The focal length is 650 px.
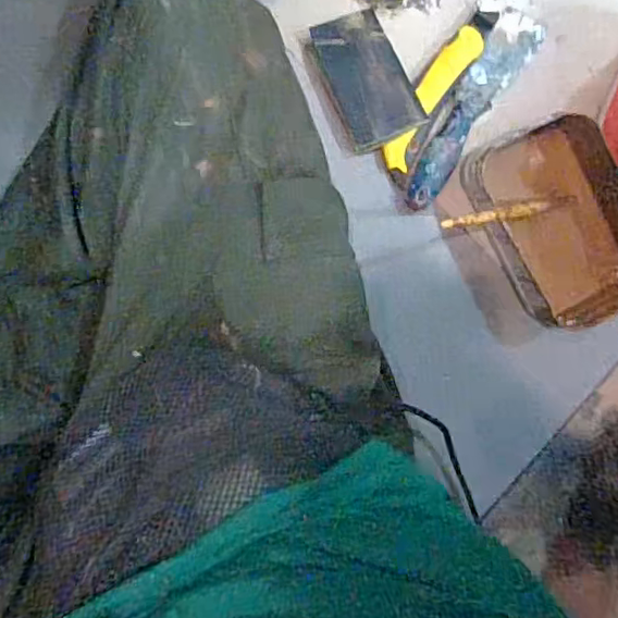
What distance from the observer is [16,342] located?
20.70 inches

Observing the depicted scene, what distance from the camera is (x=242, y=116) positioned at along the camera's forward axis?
44.1cm

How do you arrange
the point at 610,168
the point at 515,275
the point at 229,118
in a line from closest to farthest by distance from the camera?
the point at 229,118 → the point at 610,168 → the point at 515,275

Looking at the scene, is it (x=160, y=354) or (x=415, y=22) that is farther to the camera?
(x=415, y=22)

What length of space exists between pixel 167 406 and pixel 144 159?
17.0cm

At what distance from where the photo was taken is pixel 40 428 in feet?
1.556

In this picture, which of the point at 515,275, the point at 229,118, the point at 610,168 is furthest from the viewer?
the point at 515,275

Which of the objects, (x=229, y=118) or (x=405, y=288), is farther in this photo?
(x=405, y=288)

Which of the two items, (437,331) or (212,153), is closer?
(212,153)

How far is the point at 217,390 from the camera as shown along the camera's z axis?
44.8 cm

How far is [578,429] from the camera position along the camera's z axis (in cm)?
64.8

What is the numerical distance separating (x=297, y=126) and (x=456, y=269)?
0.813ft

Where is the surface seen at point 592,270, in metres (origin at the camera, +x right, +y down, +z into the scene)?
(0.268, -0.038, 0.605)

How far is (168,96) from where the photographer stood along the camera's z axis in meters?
0.445

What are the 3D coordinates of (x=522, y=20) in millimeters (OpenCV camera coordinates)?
(204, -275, 581)

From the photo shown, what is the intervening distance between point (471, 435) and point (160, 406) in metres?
0.334

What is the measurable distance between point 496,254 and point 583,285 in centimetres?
8.6

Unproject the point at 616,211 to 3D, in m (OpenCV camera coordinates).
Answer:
(0.277, -0.089, 0.569)

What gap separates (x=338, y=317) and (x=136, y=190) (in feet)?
0.556

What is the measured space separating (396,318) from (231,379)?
9.01 inches

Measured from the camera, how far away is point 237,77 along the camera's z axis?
0.443 m

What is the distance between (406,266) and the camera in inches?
24.36

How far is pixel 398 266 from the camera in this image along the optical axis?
0.618m
